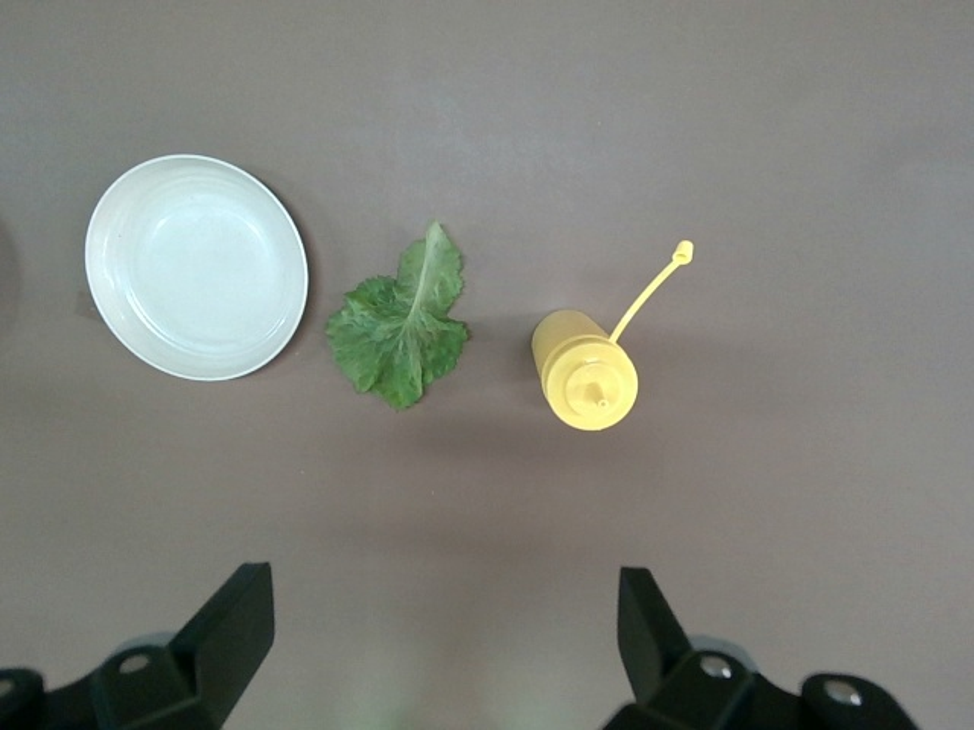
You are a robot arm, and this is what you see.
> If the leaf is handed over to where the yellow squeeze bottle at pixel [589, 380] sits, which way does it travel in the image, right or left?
Right
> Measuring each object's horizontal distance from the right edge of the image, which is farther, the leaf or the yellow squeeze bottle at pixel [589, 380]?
The leaf
